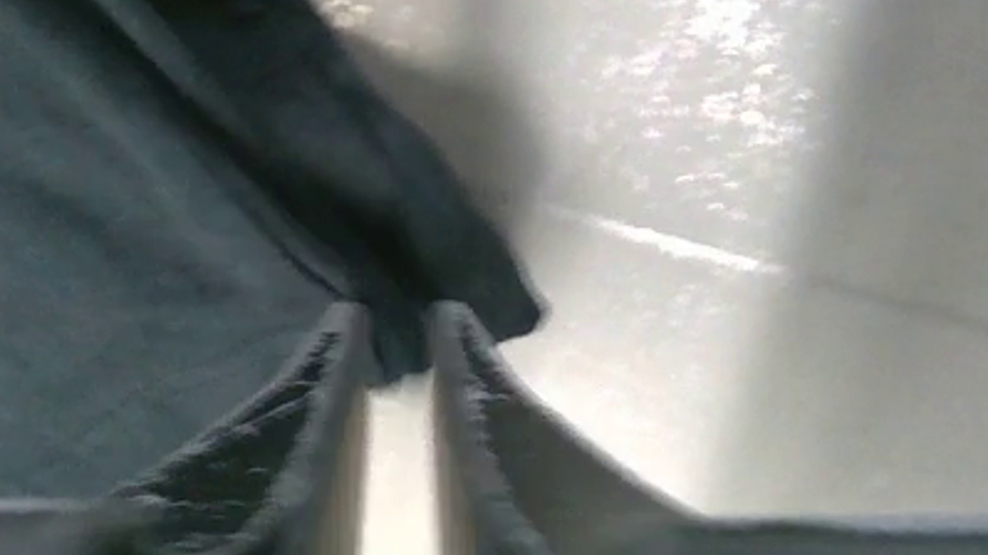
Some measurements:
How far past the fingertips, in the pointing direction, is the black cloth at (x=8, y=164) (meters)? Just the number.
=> 0.033
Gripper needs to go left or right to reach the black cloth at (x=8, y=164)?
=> left
